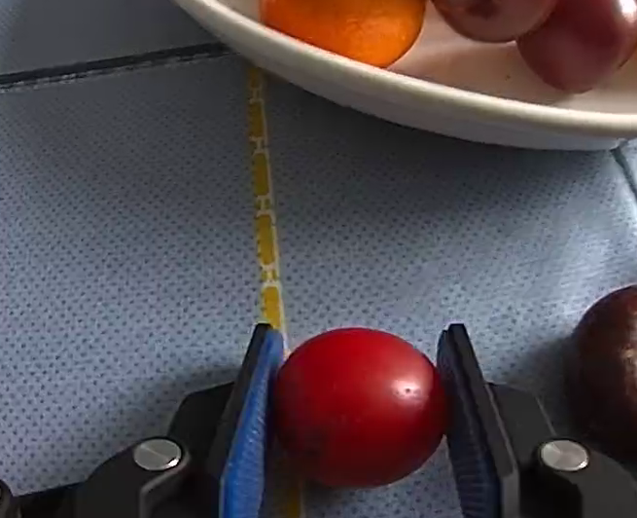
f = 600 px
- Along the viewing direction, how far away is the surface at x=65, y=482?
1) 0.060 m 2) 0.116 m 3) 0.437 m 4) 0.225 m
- 2
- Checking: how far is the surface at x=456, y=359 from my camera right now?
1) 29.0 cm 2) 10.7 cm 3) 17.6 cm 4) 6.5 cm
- 2
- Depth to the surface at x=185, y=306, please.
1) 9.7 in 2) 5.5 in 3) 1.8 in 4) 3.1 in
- 2
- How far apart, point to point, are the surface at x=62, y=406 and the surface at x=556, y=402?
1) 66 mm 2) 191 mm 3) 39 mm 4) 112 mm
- 4
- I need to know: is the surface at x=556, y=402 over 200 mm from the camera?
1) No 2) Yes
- 1
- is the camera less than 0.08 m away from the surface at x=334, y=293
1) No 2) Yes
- 1
